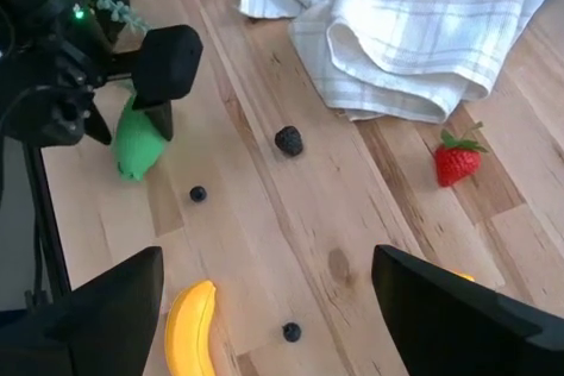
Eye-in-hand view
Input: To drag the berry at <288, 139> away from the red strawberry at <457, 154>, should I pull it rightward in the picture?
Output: no
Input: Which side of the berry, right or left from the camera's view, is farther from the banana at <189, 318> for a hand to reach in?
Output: right
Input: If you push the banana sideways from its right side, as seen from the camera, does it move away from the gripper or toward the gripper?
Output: away from the gripper
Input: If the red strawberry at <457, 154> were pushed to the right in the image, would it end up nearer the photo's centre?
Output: no
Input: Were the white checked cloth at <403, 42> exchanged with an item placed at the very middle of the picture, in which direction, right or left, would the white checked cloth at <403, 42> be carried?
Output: left
